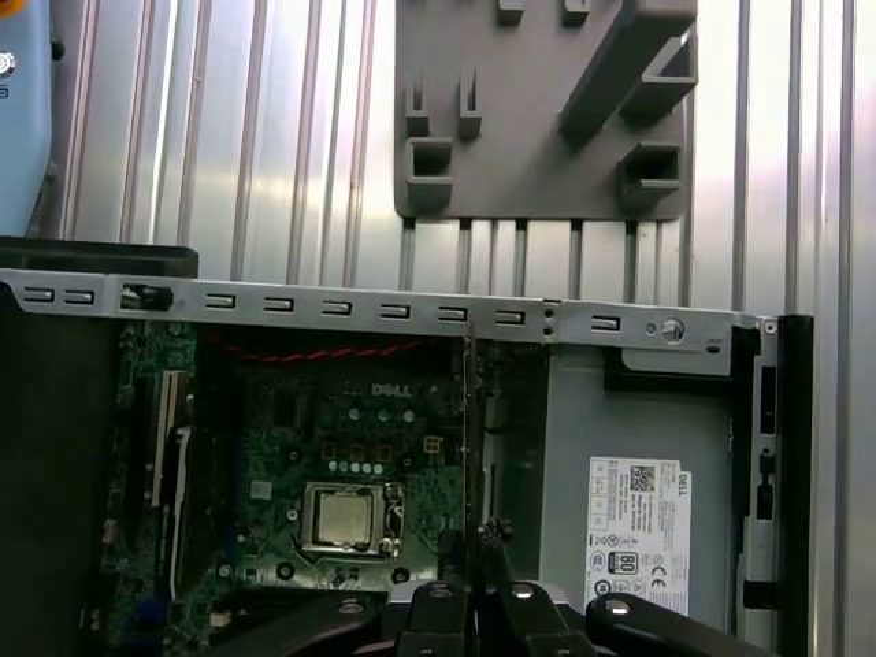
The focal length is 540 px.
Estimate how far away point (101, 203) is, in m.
0.374
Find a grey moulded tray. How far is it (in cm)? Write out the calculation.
Location: (530, 101)
Opposite edges: (396, 110), (679, 110)
Size in pixels = 679 - 396 = 283 px
Real size ≈ 20.3 cm
Distance from the camera = focal length · real size / size in pixels = 540 · 20.3 / 283 = 38.7 cm
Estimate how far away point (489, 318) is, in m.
0.210
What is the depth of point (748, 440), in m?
0.215
